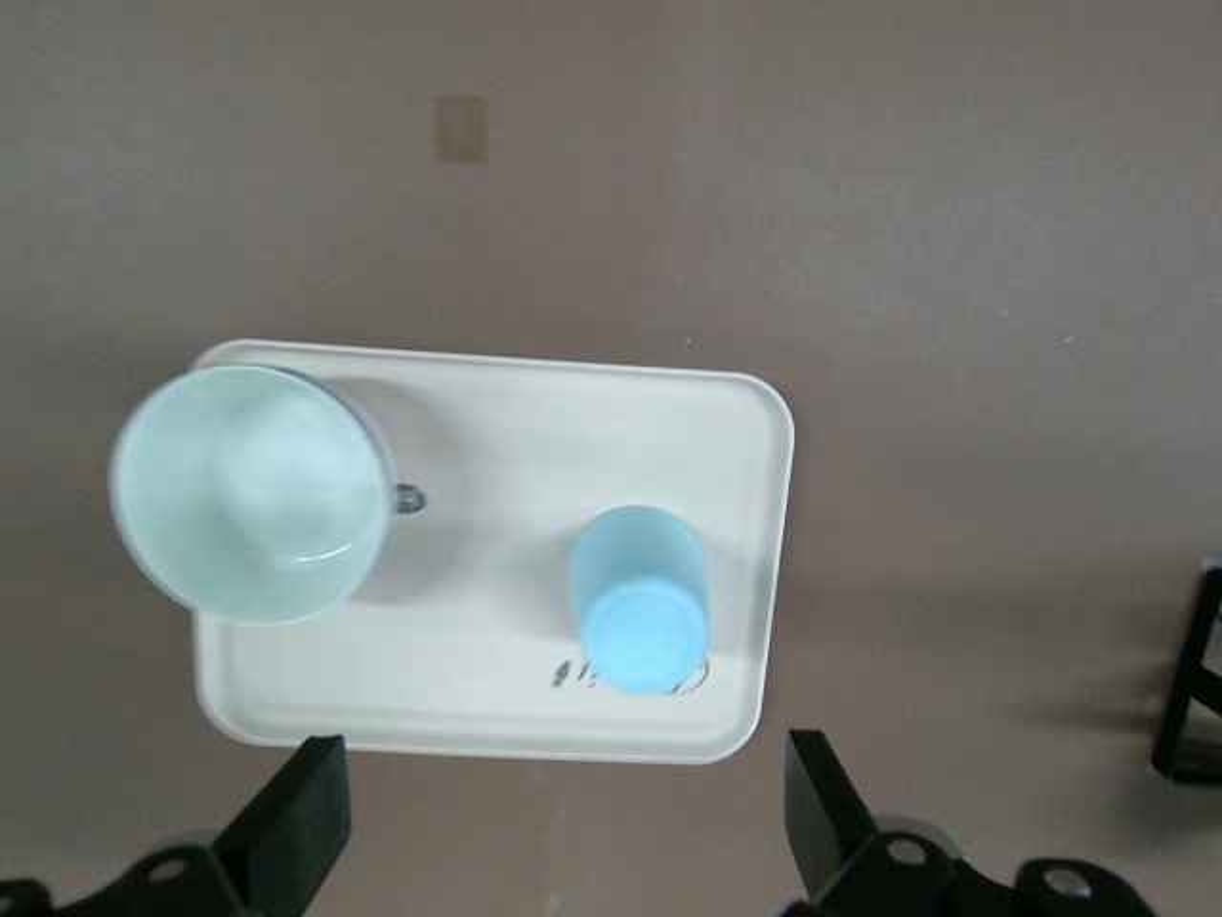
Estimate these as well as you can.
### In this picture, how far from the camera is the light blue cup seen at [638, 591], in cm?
Looks like 31.7 cm.

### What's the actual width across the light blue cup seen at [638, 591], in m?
Approximately 0.061 m.

